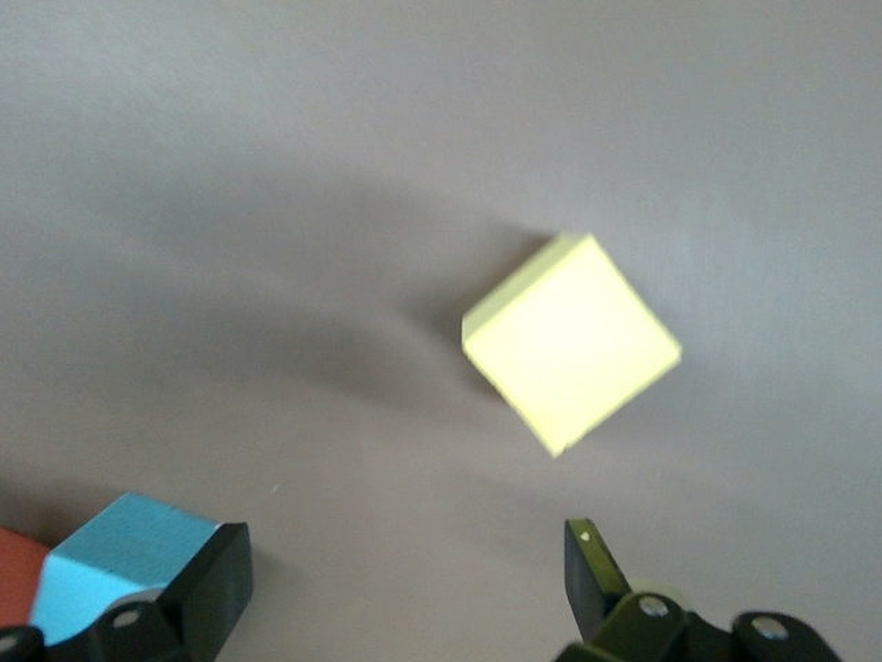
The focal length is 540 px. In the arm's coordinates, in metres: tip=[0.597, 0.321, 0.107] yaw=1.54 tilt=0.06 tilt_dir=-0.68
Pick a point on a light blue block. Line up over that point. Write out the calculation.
Light blue block: at (135, 545)
Where the gripper would land: (429, 415)
Gap right in the image ~ -0.133 m
Gap up in the image ~ -0.051 m
Image right, in the arm's axes = (cos(yaw), sin(yaw)) = (cos(1.54), sin(1.54)) = (0.031, 1.000)
Image up, in the arm's axes = (-sin(yaw), cos(yaw)) = (-1.000, 0.031)
Move = gap right * image right + gap up * image up = -0.133 * (0.031, 1.000) + (-0.051) * (-1.000, 0.031) = (0.047, -0.135) m
Target = tip + move = (0.597, 0.321) + (0.047, -0.135) = (0.644, 0.186) m
Length of the move = sqrt(0.047**2 + (-0.135)**2) = 0.143 m
Already lined up (within 0.02 m)? 0.143 >= 0.02, so no
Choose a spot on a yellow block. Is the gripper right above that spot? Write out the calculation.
Yellow block: at (565, 338)
Where the gripper would land: (429, 415)
Gap right in the image ~ 0.058 m
Gap up in the image ~ 0.048 m
Image right, in the arm's axes = (cos(yaw), sin(yaw)) = (cos(1.54), sin(1.54)) = (0.031, 1.000)
Image up, in the arm's axes = (-sin(yaw), cos(yaw)) = (-1.000, 0.031)
Move = gap right * image right + gap up * image up = 0.058 * (0.031, 1.000) + 0.048 * (-1.000, 0.031) = (-0.046, 0.059) m
Target = tip + move = (0.597, 0.321) + (-0.046, 0.059) = (0.551, 0.380) m
Length of the move = sqrt((-0.046)**2 + 0.059**2) = 0.075 m
Lined up (within 0.02 m)? 0.075 >= 0.02, so no
